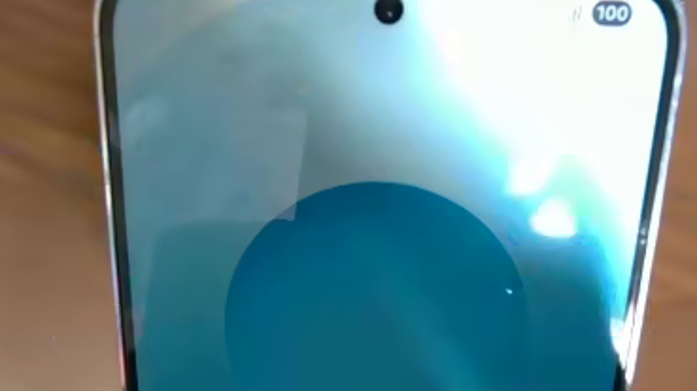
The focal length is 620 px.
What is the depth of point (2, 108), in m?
0.217
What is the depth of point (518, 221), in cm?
7.9
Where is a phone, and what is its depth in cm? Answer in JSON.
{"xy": [388, 118], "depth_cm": 7.5}
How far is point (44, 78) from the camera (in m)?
0.224
